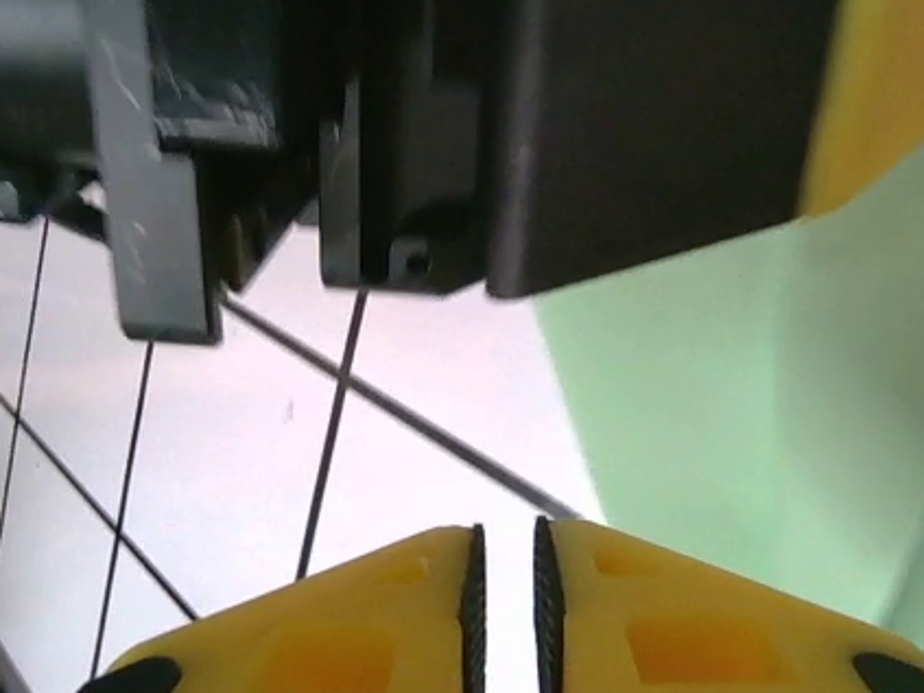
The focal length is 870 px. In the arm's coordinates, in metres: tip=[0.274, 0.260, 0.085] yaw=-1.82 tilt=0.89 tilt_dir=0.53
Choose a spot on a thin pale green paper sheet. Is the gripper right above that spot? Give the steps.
Thin pale green paper sheet: at (778, 392)
Going straight down, the gripper lands at: (787, 484)
Gap right in the image ≈ 0.000 m
Gap up in the image ≈ 0.016 m
Image right, in the arm's axes = (cos(yaw), sin(yaw)) = (cos(-1.82), sin(-1.82)) = (-0.247, -0.969)
Image up, in the arm's axes = (-sin(yaw), cos(yaw)) = (0.969, -0.247)
Move = gap right × image right + gap up × image up = 0.000 × (-0.247, -0.969) + 0.016 × (0.969, -0.247) = (0.016, -0.004) m
Target = tip + move = (0.274, 0.260) + (0.016, -0.004) = (0.290, 0.256) m
Distance to move = √(0.016² + (-0.004)²) = 0.016 m
Lined up (within 0.02 m)? 0.016 < 0.02, so yes
